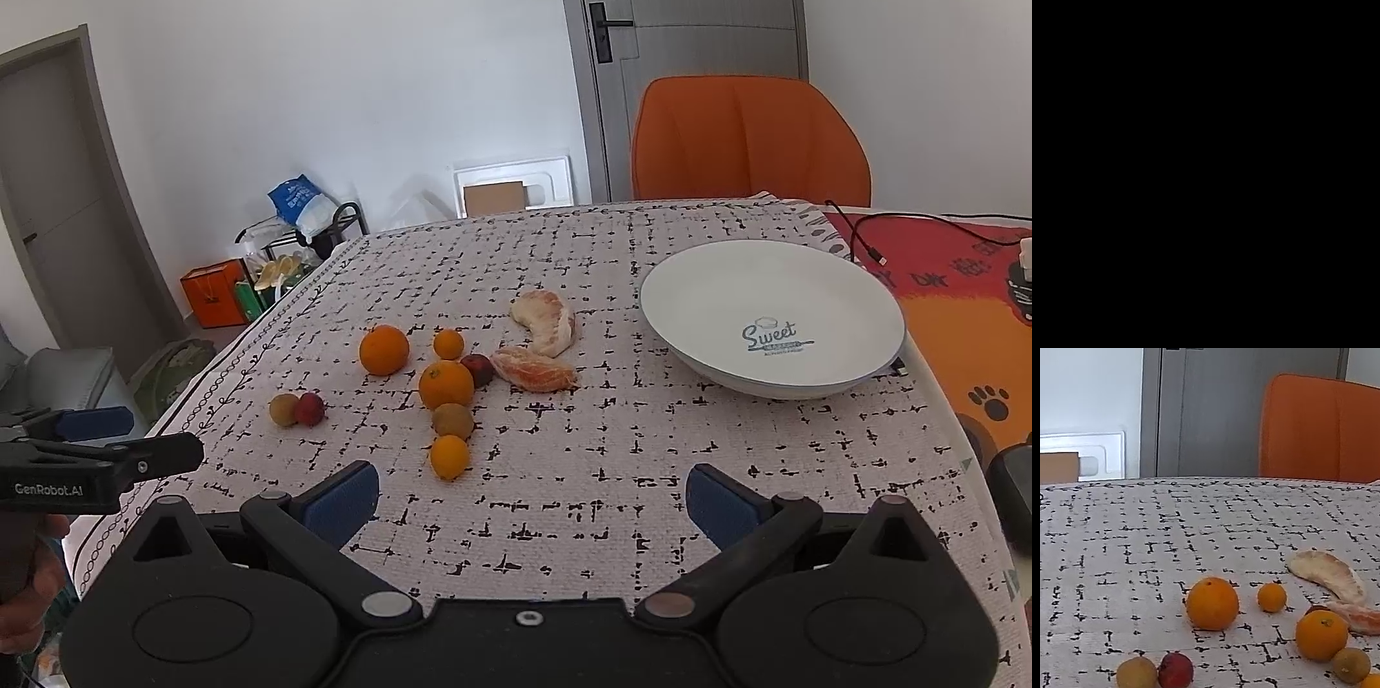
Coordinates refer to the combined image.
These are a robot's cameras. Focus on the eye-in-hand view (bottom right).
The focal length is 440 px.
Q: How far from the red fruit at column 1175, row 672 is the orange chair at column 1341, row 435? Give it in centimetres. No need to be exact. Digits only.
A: 86
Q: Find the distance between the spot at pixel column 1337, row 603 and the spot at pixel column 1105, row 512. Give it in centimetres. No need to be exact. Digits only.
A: 30
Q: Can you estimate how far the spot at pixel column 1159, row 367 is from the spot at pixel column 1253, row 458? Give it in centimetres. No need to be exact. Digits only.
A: 58
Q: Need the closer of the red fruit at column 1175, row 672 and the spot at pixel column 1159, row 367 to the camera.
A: red fruit at column 1175, row 672
